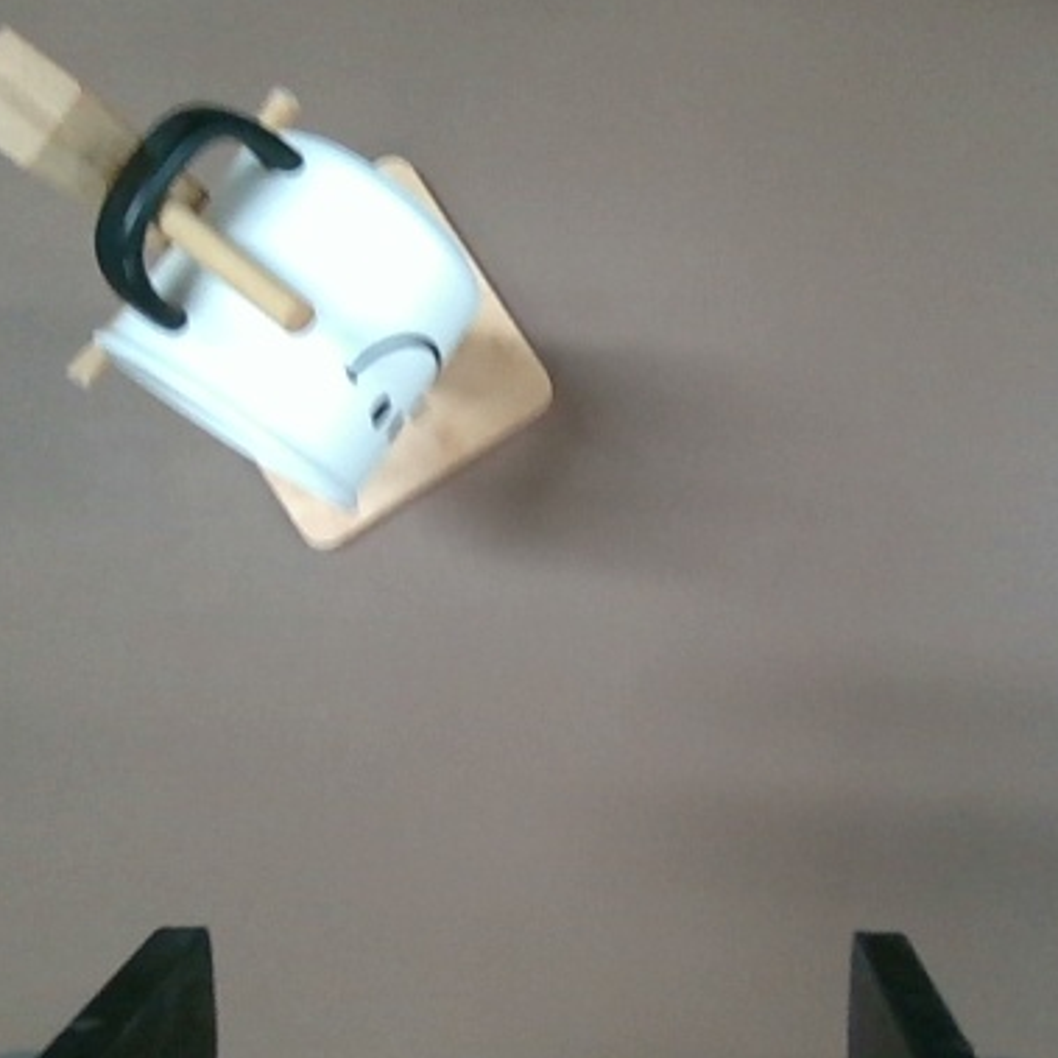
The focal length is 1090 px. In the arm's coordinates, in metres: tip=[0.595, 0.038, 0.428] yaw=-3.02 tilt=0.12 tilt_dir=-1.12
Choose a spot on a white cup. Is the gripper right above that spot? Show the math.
White cup: at (316, 400)
Spot straight below the gripper: (615, 712)
Offset right in the picture ≈ -0.077 m
Offset up in the picture ≈ 0.121 m
Picture right, in the arm's axes = (cos(yaw), sin(yaw)) = (cos(-3.02), sin(-3.02)) = (-0.993, -0.121)
Picture up, in the arm's axes = (-sin(yaw), cos(yaw)) = (0.121, -0.993)
Move = offset right · picture right + offset up · picture up = -0.077 · (-0.993, -0.121) + 0.121 · (0.121, -0.993) = (0.091, -0.111) m
New position = tip + move = (0.595, 0.038) + (0.091, -0.111) = (0.686, -0.073) m
Length of the move = √(0.091² + (-0.111)²) = 0.144 m
Lined up (within 0.02 m)? 0.144 ≥ 0.02, so no
